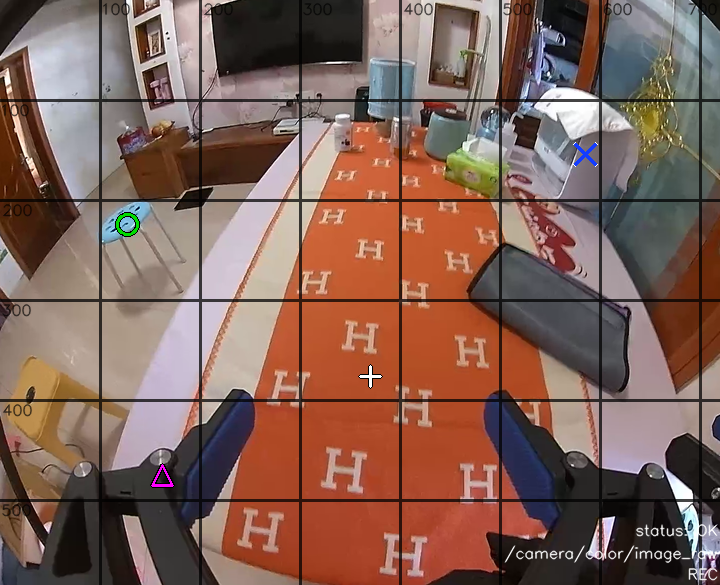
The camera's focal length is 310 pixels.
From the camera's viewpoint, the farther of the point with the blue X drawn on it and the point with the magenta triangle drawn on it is the point with the blue X drawn on it.
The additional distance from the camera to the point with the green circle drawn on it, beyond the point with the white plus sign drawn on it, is 73.2cm.
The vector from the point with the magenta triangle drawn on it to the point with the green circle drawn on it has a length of 148.2cm.
